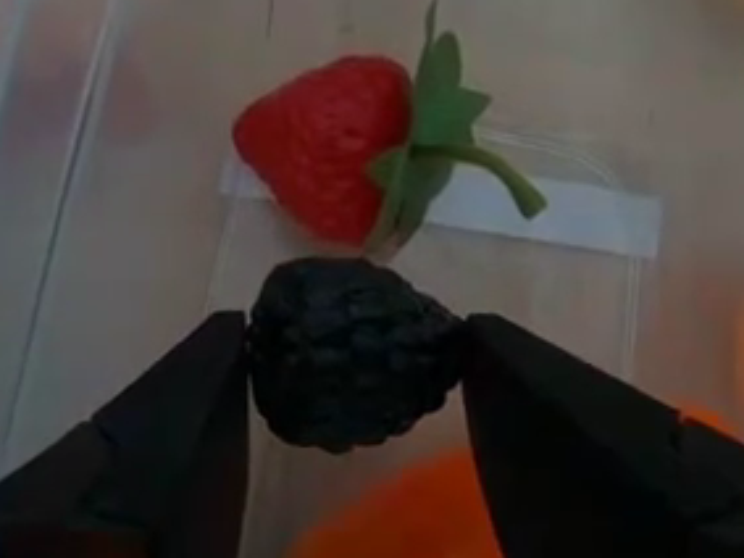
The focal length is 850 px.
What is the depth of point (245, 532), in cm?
14.5
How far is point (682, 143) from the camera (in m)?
0.16
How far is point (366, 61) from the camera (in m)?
0.13
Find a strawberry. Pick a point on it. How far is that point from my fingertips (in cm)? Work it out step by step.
Where the fingertips would meet: at (360, 361), depth ≈ 11.0 cm
Strawberry: at (356, 138), depth ≈ 12.6 cm
Ahead = object depth - fingertip depth = 12.6 - 11.0 = 1.6 cm
Right of the fingertips ≈ 0.1 cm
Down from the fingertips ≈ -3.0 cm
Total distance = sqrt(ahead^2 + right^2 + down^2) = sqrt(1.6^2 + 0.1^2 + (-3.0)^2) = 3.4 cm
